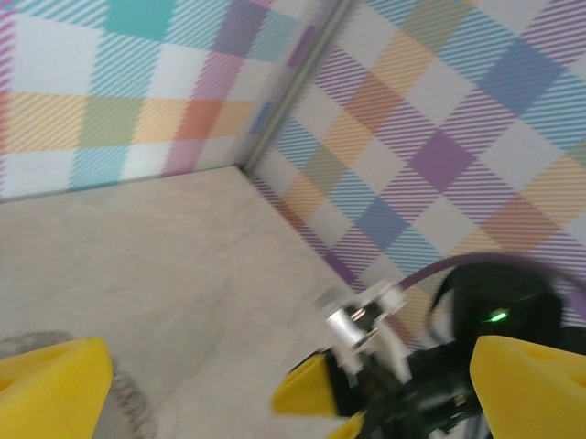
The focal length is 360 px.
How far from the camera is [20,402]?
0.065 meters

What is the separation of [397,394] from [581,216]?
53.1 cm

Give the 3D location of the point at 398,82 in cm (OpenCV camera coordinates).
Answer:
(21.0, -26.1, 67.7)

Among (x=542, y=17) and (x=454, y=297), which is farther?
(x=542, y=17)

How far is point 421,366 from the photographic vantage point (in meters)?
0.280

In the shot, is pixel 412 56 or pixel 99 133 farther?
pixel 412 56

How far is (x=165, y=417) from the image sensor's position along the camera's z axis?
400 mm

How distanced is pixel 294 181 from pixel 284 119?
14.5 centimetres

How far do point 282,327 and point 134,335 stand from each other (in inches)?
9.04

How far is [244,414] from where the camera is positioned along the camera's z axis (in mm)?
448

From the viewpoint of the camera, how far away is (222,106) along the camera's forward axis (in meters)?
0.681

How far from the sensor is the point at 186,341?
1.567ft

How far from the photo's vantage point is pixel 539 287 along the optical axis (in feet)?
0.793

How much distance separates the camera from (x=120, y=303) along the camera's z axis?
467mm

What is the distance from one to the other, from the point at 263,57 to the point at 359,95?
20.6cm

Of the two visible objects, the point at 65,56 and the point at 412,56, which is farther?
the point at 412,56

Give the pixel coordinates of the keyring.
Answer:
(129, 402)

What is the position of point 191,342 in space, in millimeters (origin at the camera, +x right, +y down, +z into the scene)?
(-129, 164, 481)
